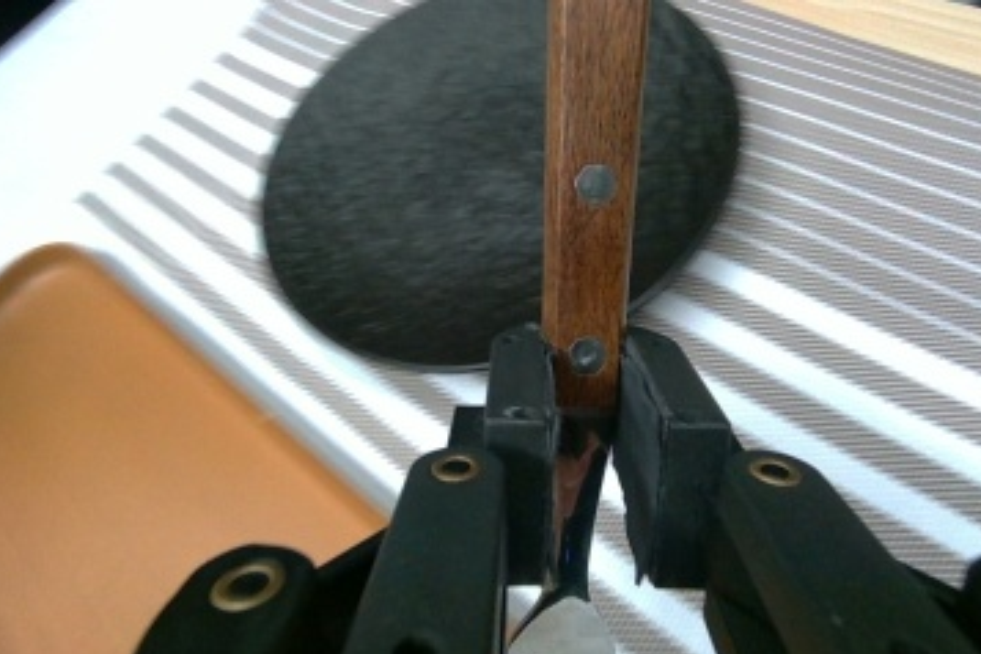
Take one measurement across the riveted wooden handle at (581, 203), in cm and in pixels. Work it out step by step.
Physical size ≈ 1.2 cm
Endpoints: (546, 202), (634, 206)
Apparent size = √((634 - 546)² + (206 - 202)²) = 88 px
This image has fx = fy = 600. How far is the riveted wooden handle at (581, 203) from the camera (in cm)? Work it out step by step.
Distance = focal length · physical size / apparent size = 600 · 1.2 / 88 = 8.2 cm
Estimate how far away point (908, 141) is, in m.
0.233
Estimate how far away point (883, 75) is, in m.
0.250
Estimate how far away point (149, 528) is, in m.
0.229
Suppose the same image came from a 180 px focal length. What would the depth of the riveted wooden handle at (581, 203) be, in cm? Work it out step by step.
Distance = focal length · physical size / apparent size = 180 · 1.2 / 88 = 2.5 cm
